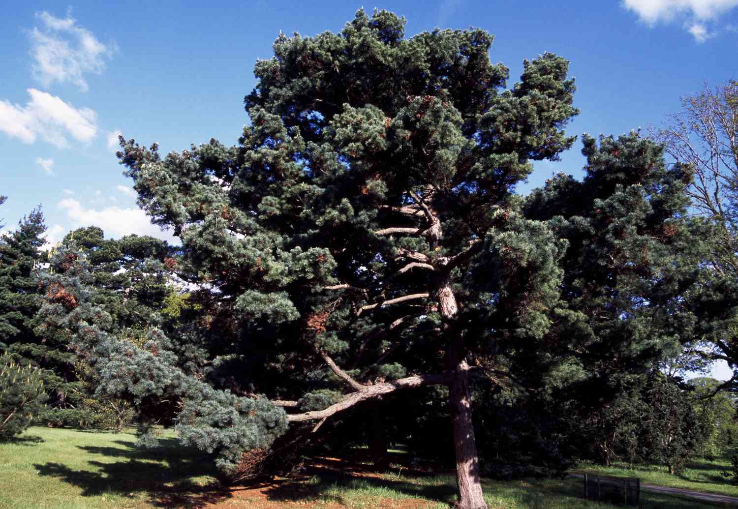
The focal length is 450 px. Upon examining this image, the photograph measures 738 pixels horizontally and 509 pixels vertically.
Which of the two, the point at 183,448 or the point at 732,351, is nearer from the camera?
the point at 732,351

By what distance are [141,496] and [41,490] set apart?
2277mm

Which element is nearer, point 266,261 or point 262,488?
point 266,261

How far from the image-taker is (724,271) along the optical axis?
19109mm

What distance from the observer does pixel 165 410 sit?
9.86 metres

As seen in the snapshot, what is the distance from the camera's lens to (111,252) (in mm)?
43188

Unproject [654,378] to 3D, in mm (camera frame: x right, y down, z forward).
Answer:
(12490, 5453, 19656)

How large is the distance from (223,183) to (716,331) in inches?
553

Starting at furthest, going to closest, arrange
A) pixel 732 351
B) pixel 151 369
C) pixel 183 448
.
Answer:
pixel 183 448 > pixel 732 351 > pixel 151 369

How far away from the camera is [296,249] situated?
9.47m

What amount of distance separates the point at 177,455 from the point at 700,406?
27.4 meters

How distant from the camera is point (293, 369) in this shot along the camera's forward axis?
43.0 feet

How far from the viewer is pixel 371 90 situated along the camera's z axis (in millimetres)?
12734

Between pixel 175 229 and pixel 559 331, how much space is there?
923 centimetres

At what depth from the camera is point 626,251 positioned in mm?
9117

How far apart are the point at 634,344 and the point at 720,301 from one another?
8.63 ft

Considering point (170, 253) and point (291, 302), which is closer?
point (291, 302)

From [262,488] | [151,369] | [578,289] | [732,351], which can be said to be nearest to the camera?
[151,369]

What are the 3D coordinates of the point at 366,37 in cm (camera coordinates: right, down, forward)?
(-6, -545, 1124)

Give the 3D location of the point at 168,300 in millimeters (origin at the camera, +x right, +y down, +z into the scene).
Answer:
(-19905, 4532, 44438)

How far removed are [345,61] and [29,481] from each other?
552 inches

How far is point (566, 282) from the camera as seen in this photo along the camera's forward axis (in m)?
11.0

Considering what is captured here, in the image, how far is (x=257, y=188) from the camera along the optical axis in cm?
1162
